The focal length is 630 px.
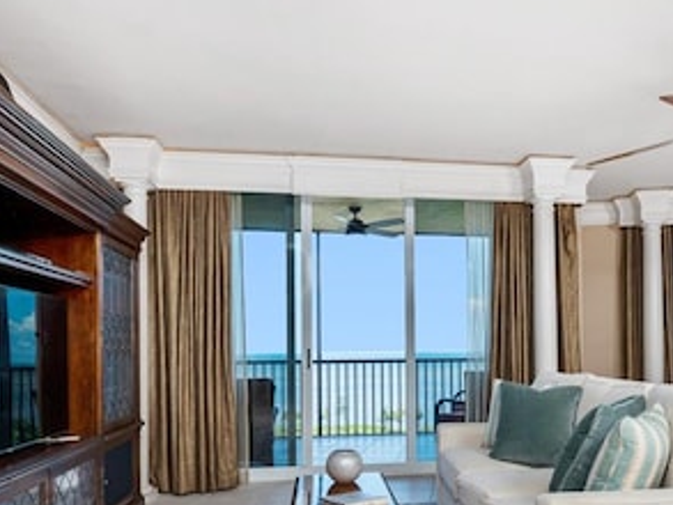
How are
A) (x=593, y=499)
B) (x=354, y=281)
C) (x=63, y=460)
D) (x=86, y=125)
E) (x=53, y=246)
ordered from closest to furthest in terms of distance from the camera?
1. (x=593, y=499)
2. (x=63, y=460)
3. (x=53, y=246)
4. (x=86, y=125)
5. (x=354, y=281)

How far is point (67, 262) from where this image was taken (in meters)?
3.63

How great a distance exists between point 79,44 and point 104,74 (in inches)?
13.1

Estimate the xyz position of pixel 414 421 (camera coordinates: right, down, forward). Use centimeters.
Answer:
(66, 141, 505)

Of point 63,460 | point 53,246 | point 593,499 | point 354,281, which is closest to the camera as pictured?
point 593,499

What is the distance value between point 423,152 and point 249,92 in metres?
1.50

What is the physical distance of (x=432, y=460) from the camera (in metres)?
5.07

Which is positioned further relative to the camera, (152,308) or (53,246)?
(152,308)

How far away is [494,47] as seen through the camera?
10.3 feet

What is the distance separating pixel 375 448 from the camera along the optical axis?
18.8 ft

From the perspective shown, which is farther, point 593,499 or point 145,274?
point 145,274

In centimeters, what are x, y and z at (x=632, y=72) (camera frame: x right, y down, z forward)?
(157, -93, 334)

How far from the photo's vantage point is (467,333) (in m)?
5.11

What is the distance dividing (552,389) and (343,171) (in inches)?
94.3

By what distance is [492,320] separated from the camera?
5.00 m

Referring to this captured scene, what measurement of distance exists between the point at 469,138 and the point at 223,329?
7.39 feet

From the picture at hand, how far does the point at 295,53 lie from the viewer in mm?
3299

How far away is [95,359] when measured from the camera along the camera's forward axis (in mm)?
3473

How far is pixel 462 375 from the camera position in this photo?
17.1 feet

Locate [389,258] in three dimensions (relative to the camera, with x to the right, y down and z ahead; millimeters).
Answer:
(460, 70, 5289)

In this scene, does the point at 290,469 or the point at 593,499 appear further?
the point at 290,469

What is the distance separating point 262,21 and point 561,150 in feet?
8.38

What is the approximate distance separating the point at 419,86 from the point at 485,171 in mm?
1622
